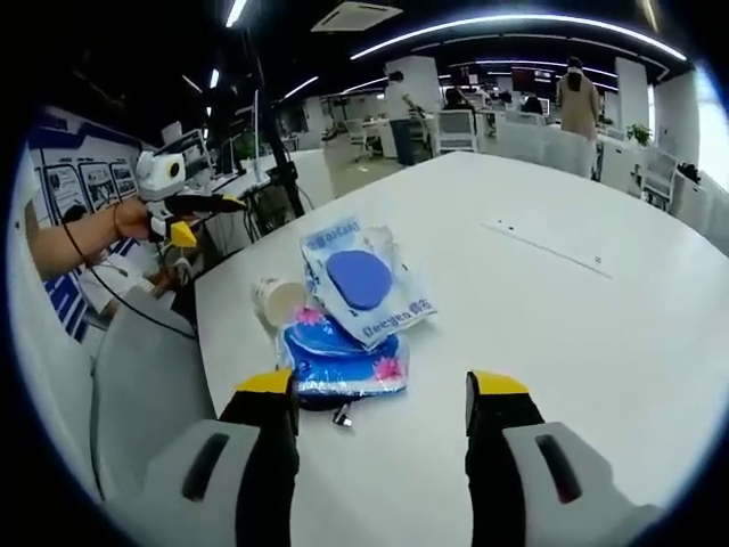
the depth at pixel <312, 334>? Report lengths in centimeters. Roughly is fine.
25 cm
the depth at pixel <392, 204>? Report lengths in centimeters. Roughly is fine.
62 cm
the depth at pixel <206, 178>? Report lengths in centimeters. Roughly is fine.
309 cm
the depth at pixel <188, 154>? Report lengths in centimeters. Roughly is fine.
295 cm
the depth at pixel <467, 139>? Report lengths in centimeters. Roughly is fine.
237 cm
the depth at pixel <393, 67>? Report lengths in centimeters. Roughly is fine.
411 cm
